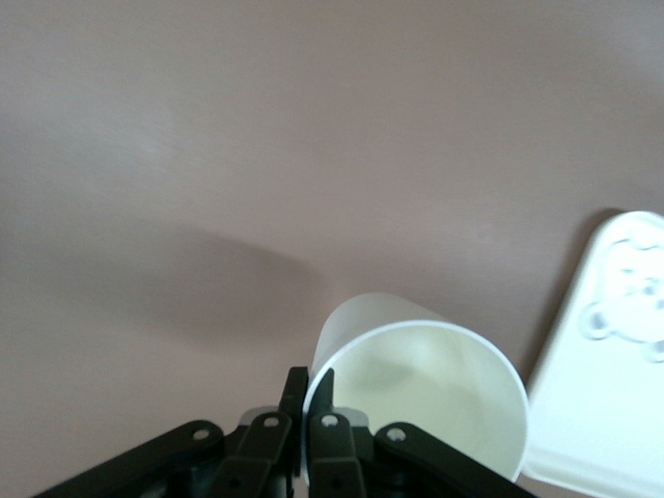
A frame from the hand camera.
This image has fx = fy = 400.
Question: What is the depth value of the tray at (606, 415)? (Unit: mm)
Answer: Close to 321 mm.

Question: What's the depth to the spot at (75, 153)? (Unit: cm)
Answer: 25.7 cm, roughly.

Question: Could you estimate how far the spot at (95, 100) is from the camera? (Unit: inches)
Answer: I'd estimate 10.0 in.

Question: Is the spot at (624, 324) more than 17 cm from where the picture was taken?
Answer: Yes

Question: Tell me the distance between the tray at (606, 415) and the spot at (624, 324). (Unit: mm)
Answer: Around 76 mm.

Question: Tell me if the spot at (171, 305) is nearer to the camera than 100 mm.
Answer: No

